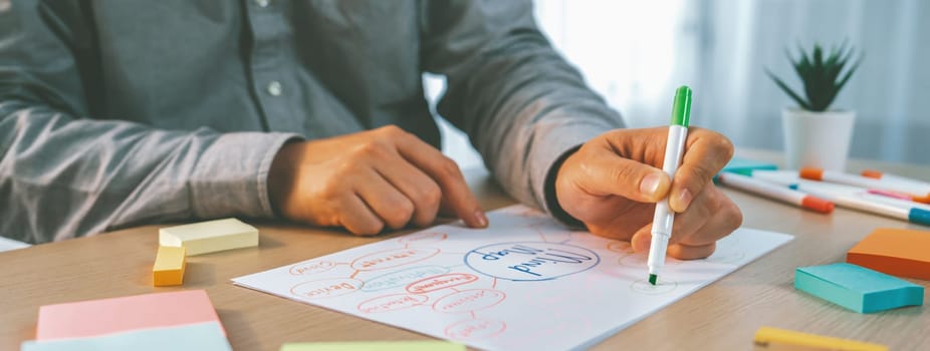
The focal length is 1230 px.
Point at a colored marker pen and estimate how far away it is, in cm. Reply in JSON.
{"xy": [670, 169], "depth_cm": 82.6}
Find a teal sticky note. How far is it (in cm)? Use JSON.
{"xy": [858, 287], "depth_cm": 74.9}
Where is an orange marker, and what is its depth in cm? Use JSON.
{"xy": [776, 192], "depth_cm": 108.5}
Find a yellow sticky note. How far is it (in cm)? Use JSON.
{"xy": [210, 236], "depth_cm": 87.0}
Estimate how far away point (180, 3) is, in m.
1.130
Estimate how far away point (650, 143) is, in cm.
90.9
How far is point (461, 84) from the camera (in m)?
1.329
